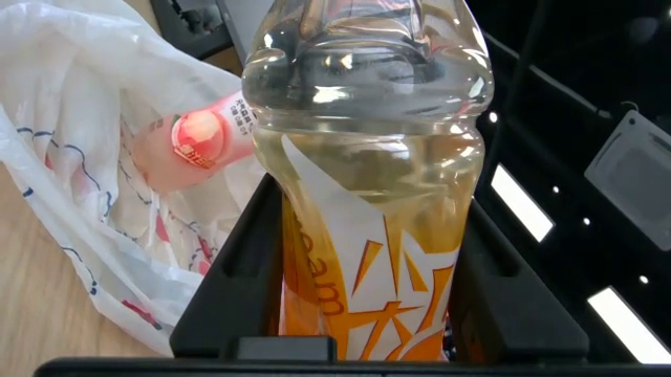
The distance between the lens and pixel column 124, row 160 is 30.0 cm.
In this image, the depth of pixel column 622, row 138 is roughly 281.5 cm.
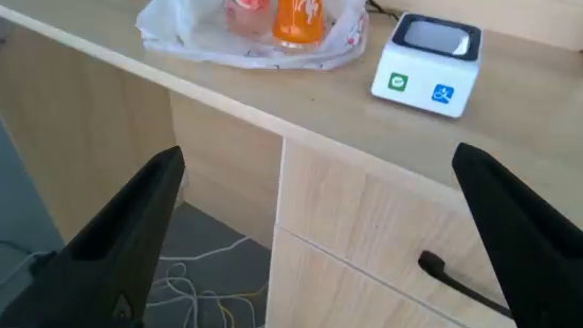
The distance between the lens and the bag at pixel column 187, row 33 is 48.1 cm.
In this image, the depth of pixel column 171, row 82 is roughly 39.1 cm.
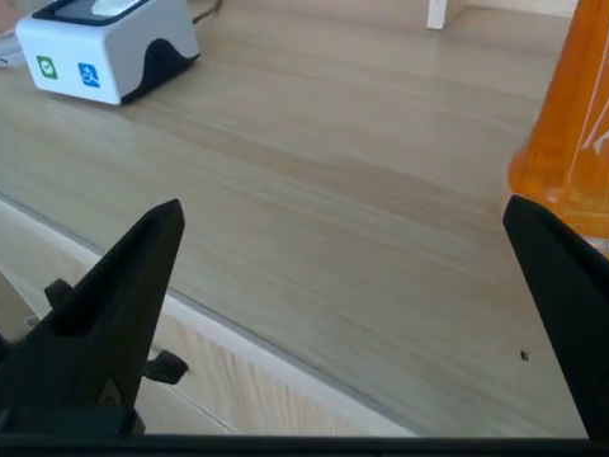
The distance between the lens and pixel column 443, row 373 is 17.4 cm.
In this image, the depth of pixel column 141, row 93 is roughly 36.8 cm.
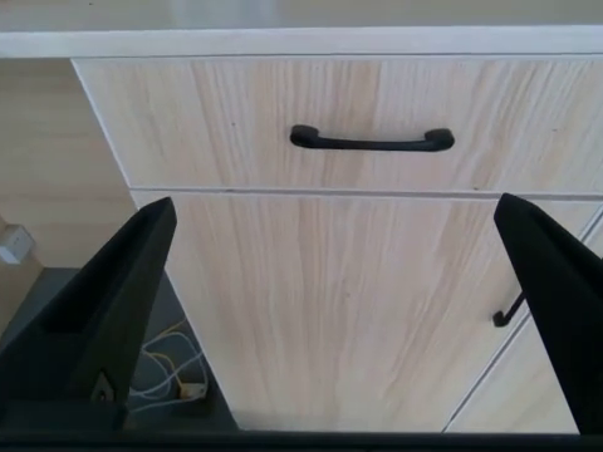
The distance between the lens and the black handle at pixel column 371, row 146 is 31.6 cm.
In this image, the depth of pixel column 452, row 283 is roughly 49.6 cm.
